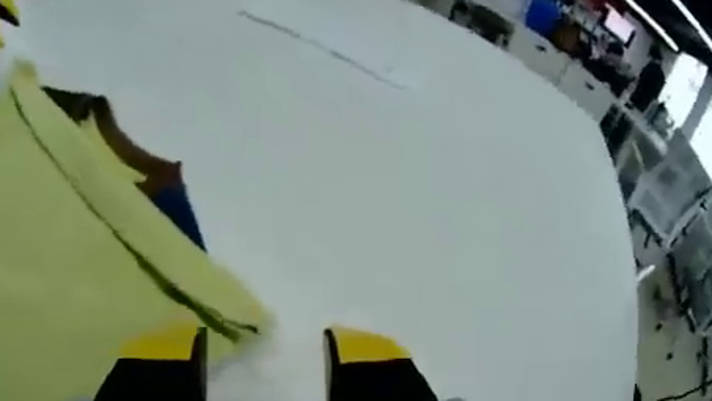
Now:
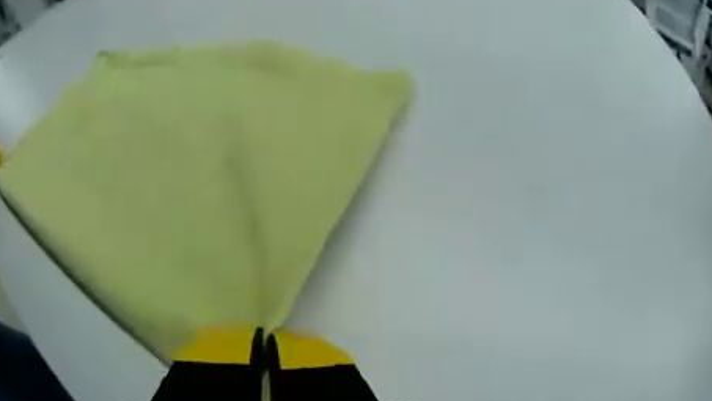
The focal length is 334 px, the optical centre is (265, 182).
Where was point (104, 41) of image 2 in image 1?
[63, 38]
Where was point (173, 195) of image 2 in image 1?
[8, 326]
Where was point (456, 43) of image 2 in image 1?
[383, 251]
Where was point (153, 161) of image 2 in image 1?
[6, 269]
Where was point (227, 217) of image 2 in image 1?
[39, 382]
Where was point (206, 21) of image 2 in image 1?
[152, 75]
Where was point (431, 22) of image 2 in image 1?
[374, 203]
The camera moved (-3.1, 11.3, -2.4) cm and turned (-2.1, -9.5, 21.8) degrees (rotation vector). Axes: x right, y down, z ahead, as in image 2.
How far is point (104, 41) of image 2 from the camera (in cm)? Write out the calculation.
Same point in image 1: (63, 38)
Lens distortion: too large to triangulate
Estimated depth: about 45.8 cm
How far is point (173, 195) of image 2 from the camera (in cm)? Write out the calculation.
Same point in image 1: (8, 326)
Lens distortion: too large to triangulate
Estimated depth: about 18.1 cm
